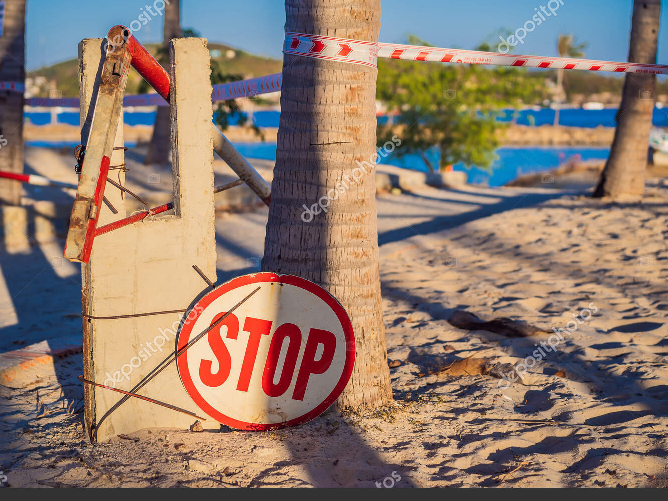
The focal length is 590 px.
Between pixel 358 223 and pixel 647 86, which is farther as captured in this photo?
pixel 647 86

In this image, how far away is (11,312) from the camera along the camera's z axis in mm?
5532

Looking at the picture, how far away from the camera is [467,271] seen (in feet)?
21.2

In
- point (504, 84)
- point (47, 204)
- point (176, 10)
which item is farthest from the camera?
point (504, 84)

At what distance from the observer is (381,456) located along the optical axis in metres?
2.69

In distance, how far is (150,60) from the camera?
2.67 metres

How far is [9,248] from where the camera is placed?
7706mm

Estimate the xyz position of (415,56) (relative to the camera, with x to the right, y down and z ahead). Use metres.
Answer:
(0.61, -1.47, 4.48)

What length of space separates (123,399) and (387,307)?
293 cm

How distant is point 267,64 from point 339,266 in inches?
3036

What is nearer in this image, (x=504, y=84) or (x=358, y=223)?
(x=358, y=223)

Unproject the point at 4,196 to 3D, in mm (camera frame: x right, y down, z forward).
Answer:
(-4726, -774, 8251)

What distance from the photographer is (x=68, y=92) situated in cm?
5442

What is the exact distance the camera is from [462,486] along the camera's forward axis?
248 centimetres

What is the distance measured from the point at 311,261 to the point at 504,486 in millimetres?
1340

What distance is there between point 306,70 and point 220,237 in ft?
20.4

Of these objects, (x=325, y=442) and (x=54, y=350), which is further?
(x=54, y=350)

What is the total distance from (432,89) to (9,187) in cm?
1509

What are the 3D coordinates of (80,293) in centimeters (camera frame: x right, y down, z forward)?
(-277, 47, 632)

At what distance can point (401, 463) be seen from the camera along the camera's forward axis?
2.64m

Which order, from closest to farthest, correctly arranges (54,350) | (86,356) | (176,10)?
(86,356) → (54,350) → (176,10)

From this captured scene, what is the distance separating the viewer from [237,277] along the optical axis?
2.75 m

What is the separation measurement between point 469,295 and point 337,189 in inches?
115
